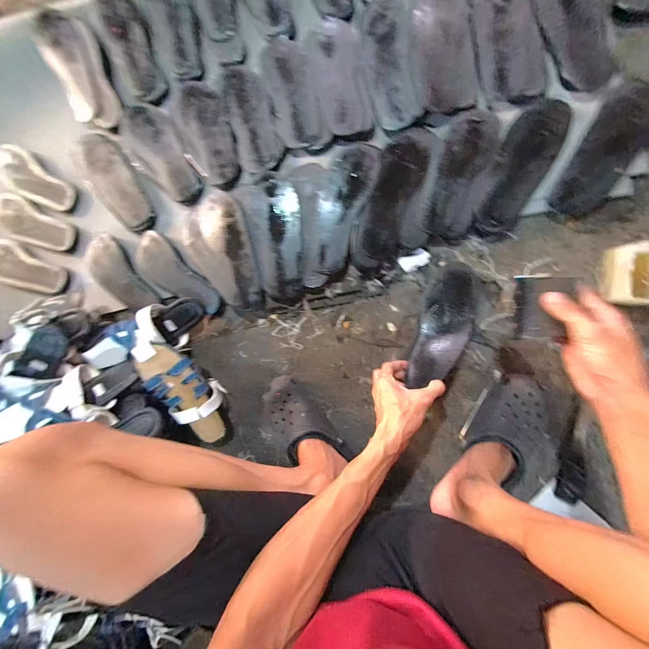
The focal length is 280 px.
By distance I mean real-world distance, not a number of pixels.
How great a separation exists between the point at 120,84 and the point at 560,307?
0.942 meters

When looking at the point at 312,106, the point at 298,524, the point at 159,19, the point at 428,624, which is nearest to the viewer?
the point at 428,624

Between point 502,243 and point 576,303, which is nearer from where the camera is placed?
point 576,303

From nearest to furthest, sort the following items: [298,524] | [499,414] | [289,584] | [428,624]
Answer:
[428,624] < [289,584] < [298,524] < [499,414]

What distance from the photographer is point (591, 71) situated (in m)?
0.505

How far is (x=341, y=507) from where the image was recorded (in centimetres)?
33.6

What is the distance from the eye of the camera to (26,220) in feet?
2.150

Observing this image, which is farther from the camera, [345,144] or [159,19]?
[159,19]

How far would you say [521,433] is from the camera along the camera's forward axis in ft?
1.557

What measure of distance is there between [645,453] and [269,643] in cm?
41.3

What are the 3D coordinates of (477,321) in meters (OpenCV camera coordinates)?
(0.286, -0.005, 0.528)

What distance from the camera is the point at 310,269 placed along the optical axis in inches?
20.88

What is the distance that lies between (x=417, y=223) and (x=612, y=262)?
0.338 metres

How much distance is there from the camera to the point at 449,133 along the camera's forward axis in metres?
0.527

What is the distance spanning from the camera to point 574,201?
19.96 inches

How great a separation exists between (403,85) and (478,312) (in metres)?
0.448

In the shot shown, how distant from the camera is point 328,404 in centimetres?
58.1

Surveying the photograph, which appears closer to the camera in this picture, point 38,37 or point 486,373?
point 486,373

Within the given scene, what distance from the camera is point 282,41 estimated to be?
59.1 centimetres

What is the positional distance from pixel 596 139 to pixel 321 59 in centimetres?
52.1

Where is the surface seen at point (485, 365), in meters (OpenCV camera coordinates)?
(0.302, 0.077, 0.528)

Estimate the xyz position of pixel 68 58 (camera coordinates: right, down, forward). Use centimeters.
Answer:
(-57.5, -59.8, 63.5)

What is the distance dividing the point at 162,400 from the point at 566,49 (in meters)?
0.997
